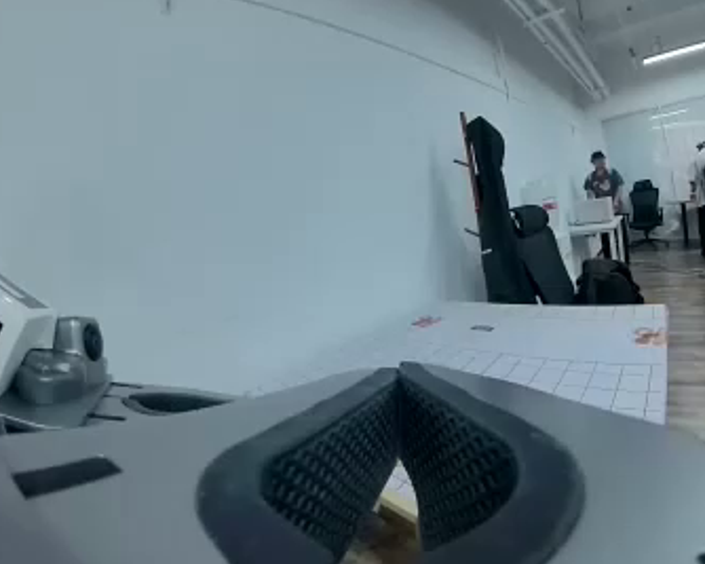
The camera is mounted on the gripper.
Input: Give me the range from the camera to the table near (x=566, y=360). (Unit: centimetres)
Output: 76.2 centimetres.
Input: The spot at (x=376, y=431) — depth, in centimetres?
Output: 10.5 centimetres.
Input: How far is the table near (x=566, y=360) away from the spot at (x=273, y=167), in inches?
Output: 44.3 inches.
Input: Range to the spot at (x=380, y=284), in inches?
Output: 56.2 inches.
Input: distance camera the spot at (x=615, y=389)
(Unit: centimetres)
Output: 57.4 centimetres.
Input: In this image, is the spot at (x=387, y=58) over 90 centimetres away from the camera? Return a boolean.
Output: True
